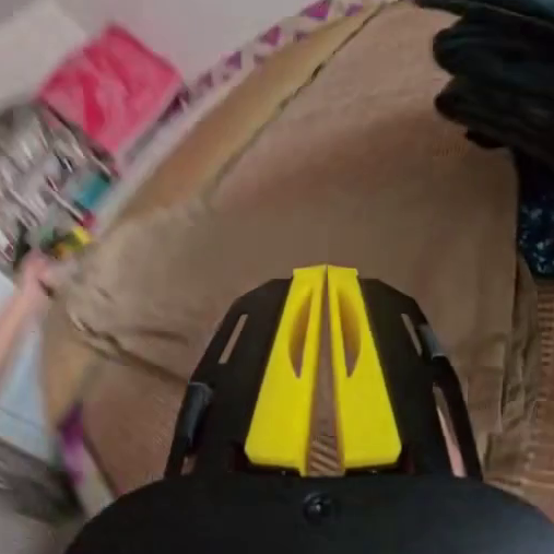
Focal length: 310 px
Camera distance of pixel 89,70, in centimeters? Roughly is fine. 249
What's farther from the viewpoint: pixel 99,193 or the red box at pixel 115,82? pixel 99,193
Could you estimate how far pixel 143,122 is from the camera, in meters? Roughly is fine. 2.85
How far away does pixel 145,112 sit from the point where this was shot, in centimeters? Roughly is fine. 283
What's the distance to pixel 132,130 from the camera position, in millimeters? 2817
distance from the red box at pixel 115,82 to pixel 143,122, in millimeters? 558
